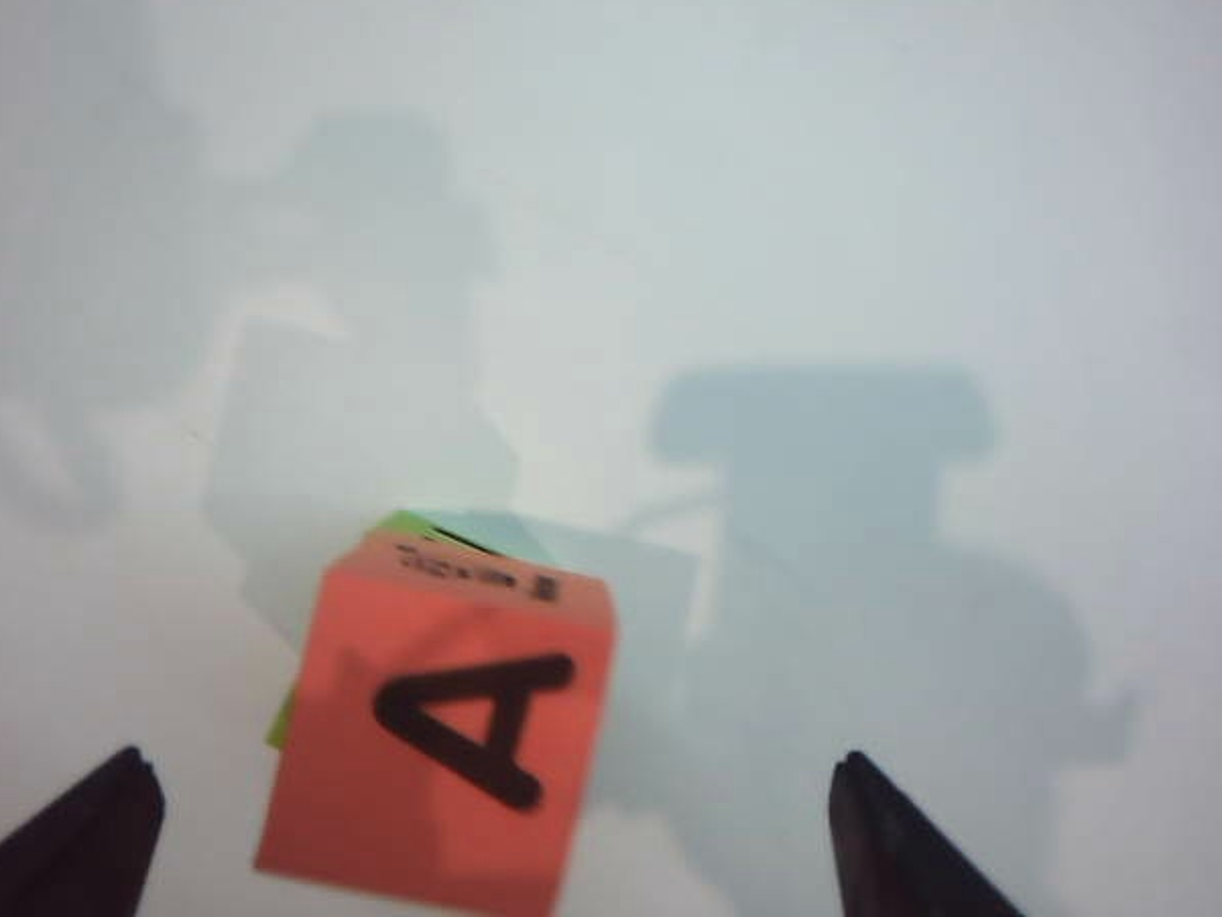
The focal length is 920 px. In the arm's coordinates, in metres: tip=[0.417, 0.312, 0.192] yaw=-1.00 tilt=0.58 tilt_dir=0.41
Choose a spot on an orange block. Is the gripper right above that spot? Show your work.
Orange block: pixel (452, 692)
Spot straight below the gripper: (496, 665)
Gap right in the image ≈ -0.006 m
Gap up in the image ≈ -0.004 m
Image right, in the arm's axes = (cos(yaw), sin(yaw)) = (cos(-1.00), sin(-1.00)) = (0.540, -0.841)
Image up, in the arm's axes = (-sin(yaw), cos(yaw)) = (0.841, 0.540)
Move = gap right × image right + gap up × image up = -0.006 × (0.540, -0.841) + (-0.004) × (0.841, 0.540) = (-0.007, 0.003) m
New position = tip + move = (0.417, 0.312) + (-0.007, 0.003) = (0.410, 0.315) m
Length of the move = √((-0.007)² + 0.003²) = 0.008 m
Lined up (within 0.02 m)? 0.008 < 0.02, so yes
